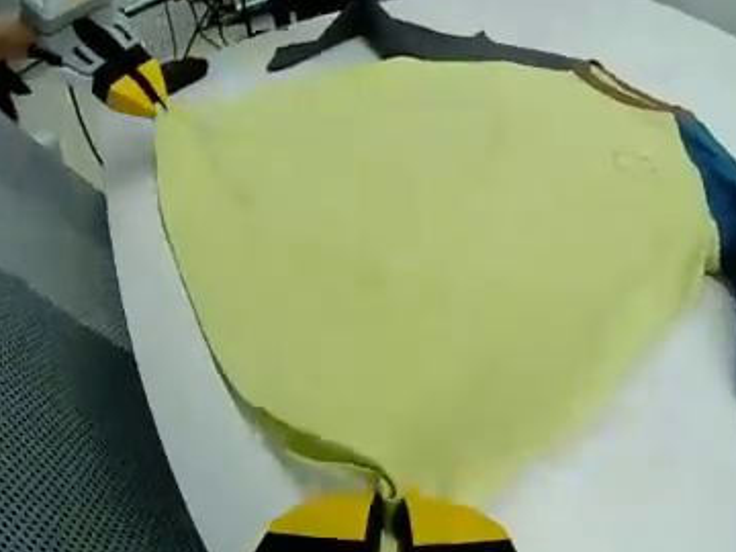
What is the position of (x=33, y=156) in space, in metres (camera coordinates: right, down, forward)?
(-0.268, -0.100, 0.259)

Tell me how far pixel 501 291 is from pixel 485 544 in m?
0.135

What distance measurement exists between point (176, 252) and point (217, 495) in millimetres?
151

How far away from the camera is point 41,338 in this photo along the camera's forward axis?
0.215 meters

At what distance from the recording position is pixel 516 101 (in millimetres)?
324

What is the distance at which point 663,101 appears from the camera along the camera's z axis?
333 millimetres

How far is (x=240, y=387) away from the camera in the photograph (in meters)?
0.177

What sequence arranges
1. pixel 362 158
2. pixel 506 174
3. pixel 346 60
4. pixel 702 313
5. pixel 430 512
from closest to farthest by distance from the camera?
pixel 430 512 → pixel 702 313 → pixel 506 174 → pixel 362 158 → pixel 346 60

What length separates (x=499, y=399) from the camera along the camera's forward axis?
160mm

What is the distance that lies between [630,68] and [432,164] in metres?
0.337

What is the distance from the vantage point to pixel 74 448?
179 mm

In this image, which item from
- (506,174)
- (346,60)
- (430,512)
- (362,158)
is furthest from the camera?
(346,60)

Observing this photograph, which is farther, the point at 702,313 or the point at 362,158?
the point at 362,158

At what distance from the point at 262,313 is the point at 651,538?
0.651 ft

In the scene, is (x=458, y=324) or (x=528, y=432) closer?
(x=528, y=432)

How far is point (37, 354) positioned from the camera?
20.1 cm

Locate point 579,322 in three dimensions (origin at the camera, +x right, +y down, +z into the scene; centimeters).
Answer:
(9.6, 2.0, 17.8)

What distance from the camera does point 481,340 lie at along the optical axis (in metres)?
0.179

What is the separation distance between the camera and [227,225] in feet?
0.823

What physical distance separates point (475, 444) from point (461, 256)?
97 millimetres

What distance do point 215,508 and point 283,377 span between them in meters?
0.063

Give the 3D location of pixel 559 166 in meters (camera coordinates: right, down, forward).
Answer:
(0.126, -0.074, 0.259)

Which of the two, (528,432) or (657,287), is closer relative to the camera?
(528,432)
